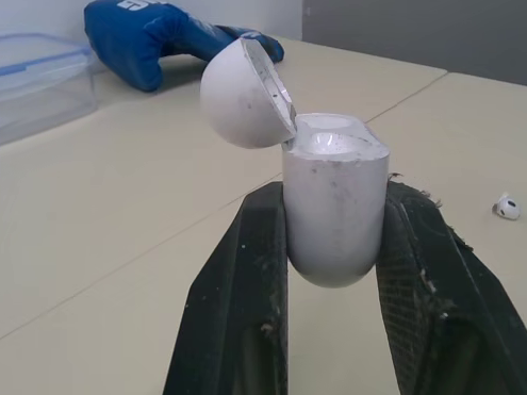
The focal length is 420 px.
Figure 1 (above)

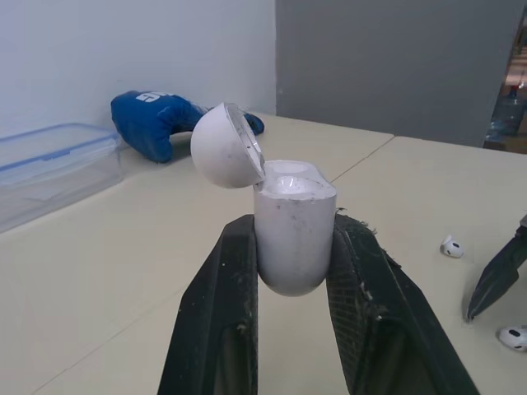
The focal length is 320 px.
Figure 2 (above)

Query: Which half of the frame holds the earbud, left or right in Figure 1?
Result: right
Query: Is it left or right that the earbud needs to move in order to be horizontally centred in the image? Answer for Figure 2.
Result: left
